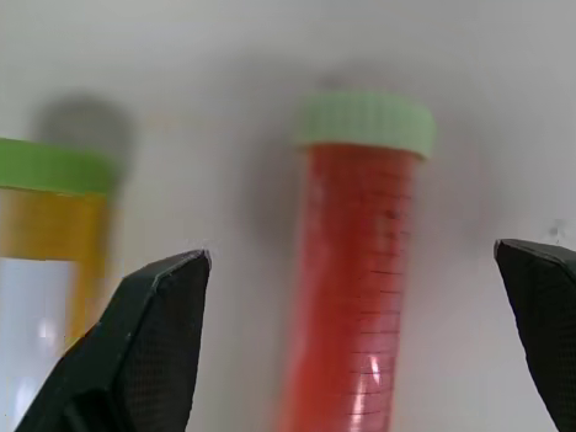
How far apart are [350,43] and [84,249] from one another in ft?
0.292

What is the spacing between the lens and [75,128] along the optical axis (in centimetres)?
14.3

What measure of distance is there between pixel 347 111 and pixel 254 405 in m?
0.078

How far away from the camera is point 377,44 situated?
5.15 inches

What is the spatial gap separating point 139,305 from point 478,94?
0.100m

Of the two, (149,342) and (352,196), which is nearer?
(149,342)

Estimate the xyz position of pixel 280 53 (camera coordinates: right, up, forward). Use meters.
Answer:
(-0.002, 0.044, 0.134)

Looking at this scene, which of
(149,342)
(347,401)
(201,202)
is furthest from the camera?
(201,202)

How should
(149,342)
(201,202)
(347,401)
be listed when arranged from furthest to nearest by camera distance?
(201,202), (347,401), (149,342)

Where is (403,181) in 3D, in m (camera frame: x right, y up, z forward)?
(0.027, 0.008, 0.112)

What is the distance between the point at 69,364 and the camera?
65 mm

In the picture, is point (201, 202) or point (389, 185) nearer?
point (389, 185)

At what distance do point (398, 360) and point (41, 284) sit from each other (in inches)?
3.59

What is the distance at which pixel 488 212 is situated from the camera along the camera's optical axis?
4.80 inches

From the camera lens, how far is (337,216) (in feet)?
0.368

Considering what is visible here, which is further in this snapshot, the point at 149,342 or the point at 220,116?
the point at 220,116

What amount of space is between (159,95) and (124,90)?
10mm

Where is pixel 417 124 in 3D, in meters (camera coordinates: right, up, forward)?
(0.031, 0.021, 0.113)

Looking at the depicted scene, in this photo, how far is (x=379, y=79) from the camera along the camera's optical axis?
0.130m

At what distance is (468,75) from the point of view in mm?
127

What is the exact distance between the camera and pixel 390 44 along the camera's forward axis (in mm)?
130

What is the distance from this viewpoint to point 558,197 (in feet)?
0.395
